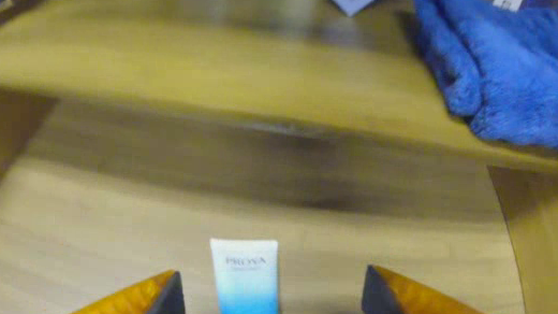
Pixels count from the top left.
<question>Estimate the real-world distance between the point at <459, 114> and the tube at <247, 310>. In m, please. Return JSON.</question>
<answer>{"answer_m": 0.203}</answer>
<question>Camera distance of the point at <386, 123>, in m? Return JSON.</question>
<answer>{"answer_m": 0.205}</answer>
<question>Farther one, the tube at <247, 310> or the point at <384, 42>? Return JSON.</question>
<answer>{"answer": "point at <384, 42>"}</answer>
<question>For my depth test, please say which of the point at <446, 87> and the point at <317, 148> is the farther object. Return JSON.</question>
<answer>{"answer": "point at <317, 148>"}</answer>
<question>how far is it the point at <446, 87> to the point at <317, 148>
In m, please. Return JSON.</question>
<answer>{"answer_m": 0.159}</answer>
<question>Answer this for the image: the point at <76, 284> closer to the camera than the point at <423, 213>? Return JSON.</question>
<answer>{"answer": true}</answer>
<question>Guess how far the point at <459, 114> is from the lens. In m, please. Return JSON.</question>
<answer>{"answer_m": 0.213}</answer>
